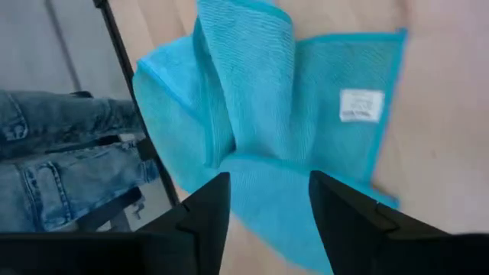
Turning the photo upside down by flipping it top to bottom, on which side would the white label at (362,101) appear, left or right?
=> Right
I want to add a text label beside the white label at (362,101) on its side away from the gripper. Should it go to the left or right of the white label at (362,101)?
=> Right
